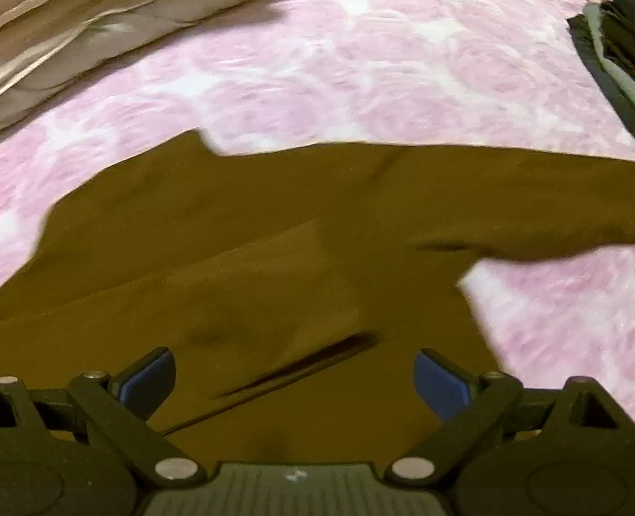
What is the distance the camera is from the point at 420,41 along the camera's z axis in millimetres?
468

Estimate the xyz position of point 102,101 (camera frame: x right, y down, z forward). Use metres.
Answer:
(-0.257, -0.189, 0.416)

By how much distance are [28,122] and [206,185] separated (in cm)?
30.3

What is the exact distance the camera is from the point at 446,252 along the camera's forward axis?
0.314m

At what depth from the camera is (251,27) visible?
472 millimetres

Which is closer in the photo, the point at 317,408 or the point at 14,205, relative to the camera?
the point at 317,408

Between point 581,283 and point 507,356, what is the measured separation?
0.370 feet

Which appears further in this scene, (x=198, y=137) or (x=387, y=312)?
(x=198, y=137)

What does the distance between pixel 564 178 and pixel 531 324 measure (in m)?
0.163

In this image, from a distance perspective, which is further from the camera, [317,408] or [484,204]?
[484,204]

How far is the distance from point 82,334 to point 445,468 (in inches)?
12.28

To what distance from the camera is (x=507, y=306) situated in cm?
30.4

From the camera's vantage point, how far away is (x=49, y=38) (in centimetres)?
36.8

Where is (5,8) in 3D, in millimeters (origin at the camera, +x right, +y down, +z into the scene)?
(-359, -293, 299)

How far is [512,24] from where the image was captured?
0.506m

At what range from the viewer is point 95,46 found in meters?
0.415

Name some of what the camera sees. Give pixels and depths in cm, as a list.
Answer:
- rumpled beige duvet [37,8]: 33.0 cm
- pink flowered bedspread [360,62]: 43.7 cm
- large brown garment [253,259]: 31.9 cm

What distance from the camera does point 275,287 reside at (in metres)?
0.308
